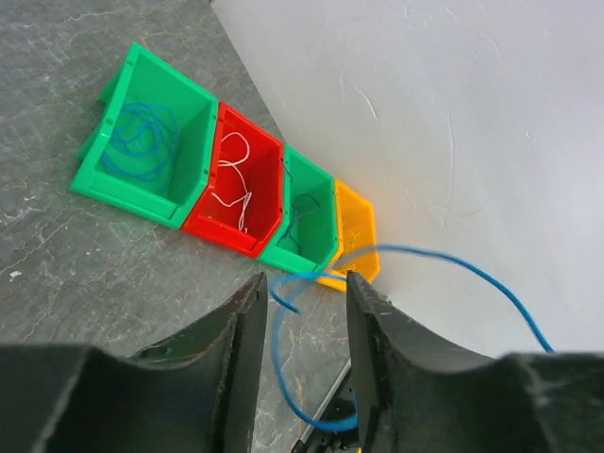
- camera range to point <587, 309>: 0.62 meters
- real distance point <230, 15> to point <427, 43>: 0.40 meters
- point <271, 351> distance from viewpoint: 0.52 meters
